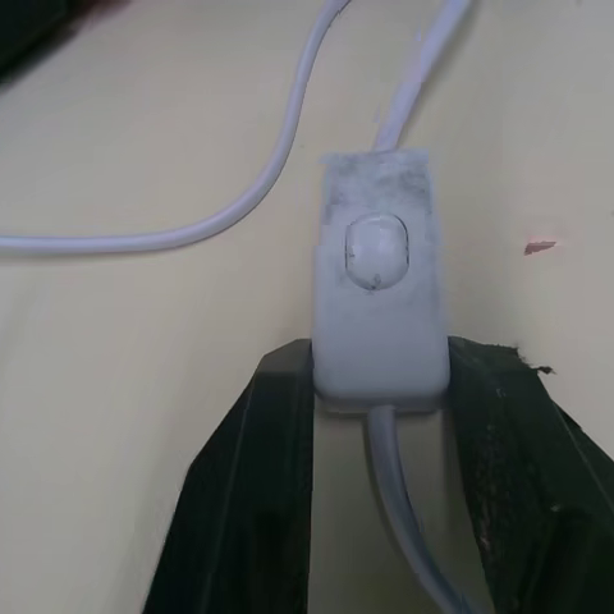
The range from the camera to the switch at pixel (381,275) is 10.0 cm.
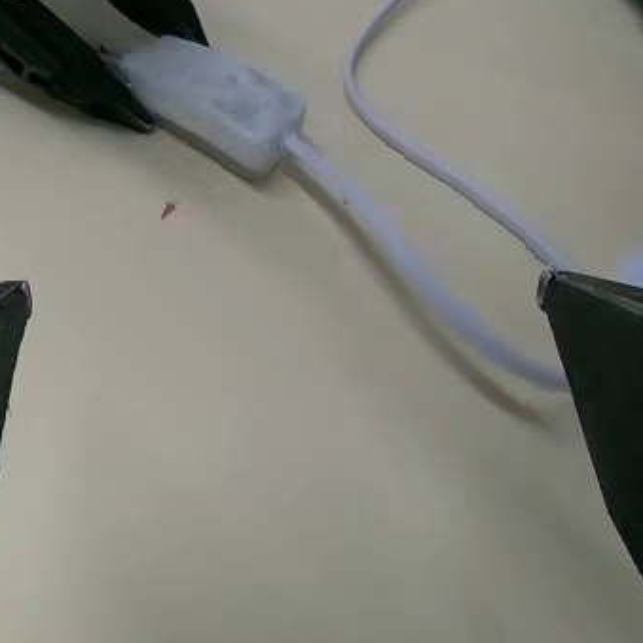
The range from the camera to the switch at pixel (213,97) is 21.7 cm.
